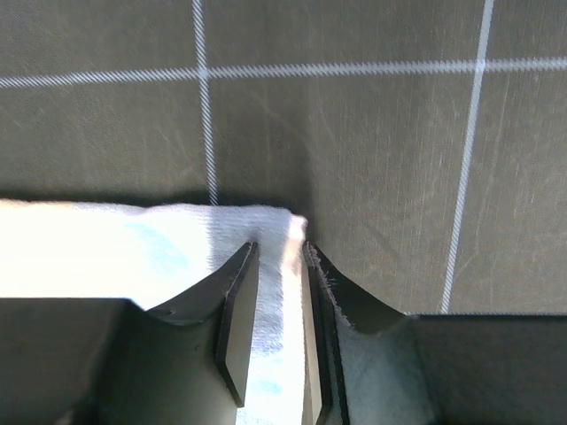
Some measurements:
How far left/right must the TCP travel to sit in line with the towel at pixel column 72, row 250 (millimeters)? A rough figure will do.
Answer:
It's 95 mm to the left.
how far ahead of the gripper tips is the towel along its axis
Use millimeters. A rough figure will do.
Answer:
That'd be 5 mm.
